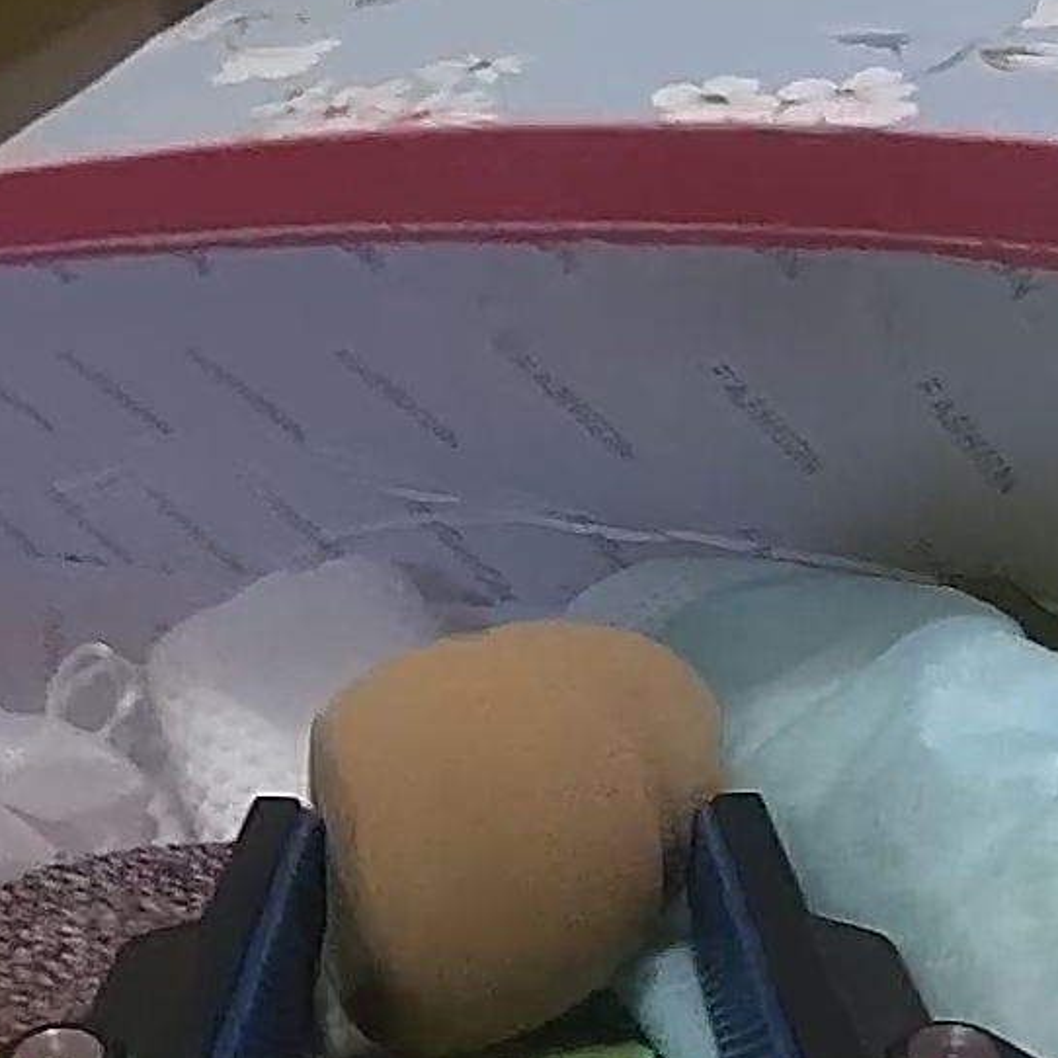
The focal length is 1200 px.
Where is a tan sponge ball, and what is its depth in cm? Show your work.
Location: (508, 791)
Edge pixels: (498, 629), (549, 1018)
Size in pixels = √((549 − 498)² + (1018 − 629)²) = 392 px
Physical size ≈ 4.1 cm
Depth = focal length × physical size / size in pixels = 1200 × 4.1 / 392 = 12.6 cm
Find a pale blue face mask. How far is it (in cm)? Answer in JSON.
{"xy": [1051, 844], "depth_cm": 8.9}
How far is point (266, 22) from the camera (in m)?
0.607
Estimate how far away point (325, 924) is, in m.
0.112
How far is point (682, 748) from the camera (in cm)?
12.3
